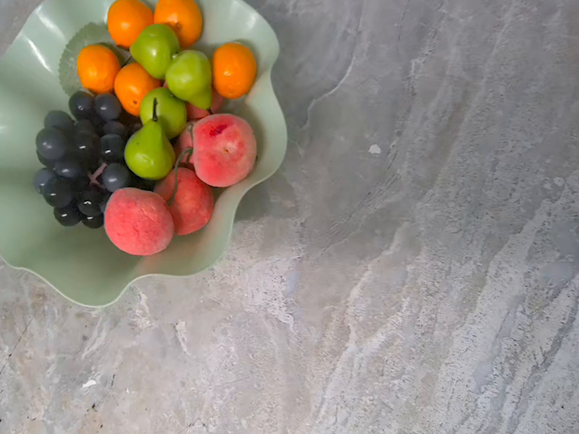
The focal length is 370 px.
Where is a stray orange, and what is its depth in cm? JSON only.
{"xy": [128, 12], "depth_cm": 25.5}
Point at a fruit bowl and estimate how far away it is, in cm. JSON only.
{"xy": [73, 256], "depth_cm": 25.5}
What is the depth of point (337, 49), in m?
0.299
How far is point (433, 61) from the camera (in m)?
0.284
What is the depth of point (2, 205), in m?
0.258
